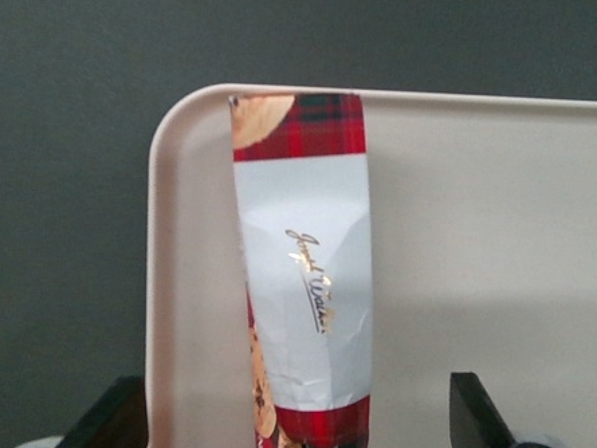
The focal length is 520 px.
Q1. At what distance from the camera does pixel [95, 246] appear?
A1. 22.0 centimetres.

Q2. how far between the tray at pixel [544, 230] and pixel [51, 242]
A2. 21.3 centimetres.

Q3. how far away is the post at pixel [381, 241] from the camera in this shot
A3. Not in this picture.

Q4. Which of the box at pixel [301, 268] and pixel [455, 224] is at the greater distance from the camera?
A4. Pixel [455, 224].

